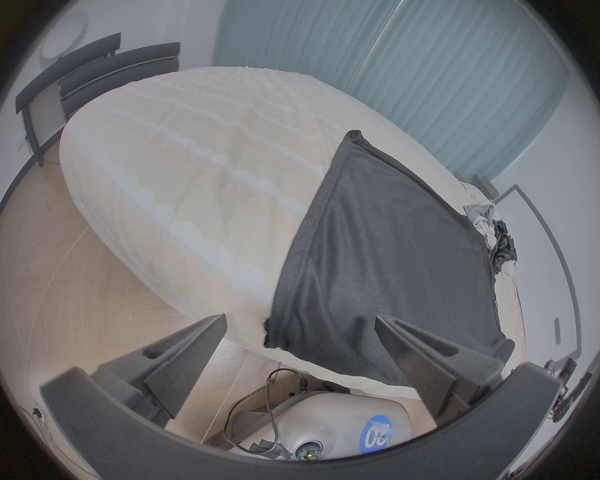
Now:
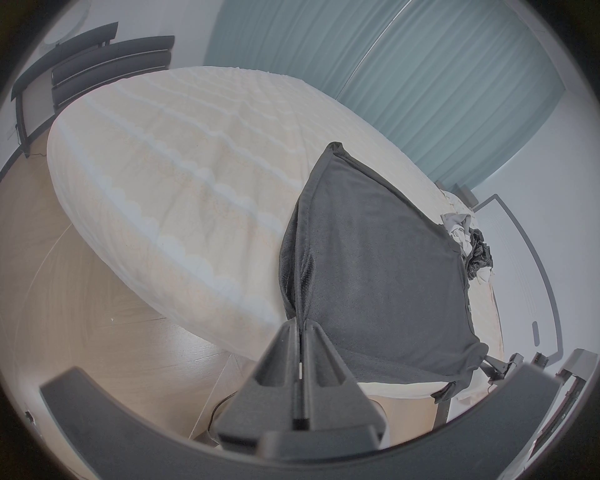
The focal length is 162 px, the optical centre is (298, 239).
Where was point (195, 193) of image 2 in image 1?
[212, 179]
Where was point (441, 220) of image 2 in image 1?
[464, 212]
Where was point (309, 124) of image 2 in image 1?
[325, 115]
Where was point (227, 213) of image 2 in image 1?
[246, 198]
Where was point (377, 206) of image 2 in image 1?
[402, 193]
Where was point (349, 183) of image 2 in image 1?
[371, 170]
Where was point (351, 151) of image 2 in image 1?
[370, 140]
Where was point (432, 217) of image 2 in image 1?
[456, 207]
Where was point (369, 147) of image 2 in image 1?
[386, 137]
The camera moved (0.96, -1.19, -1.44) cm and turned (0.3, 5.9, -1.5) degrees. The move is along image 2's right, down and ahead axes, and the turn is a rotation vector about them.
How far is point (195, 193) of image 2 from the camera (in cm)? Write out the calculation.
Match in image 1: (212, 179)
Lens distortion: too large to triangulate
Depth by eye ≈ 13.6 cm
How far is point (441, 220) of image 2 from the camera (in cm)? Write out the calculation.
Match in image 1: (464, 212)
Lens distortion: too large to triangulate
Depth by eye ≈ 56.0 cm
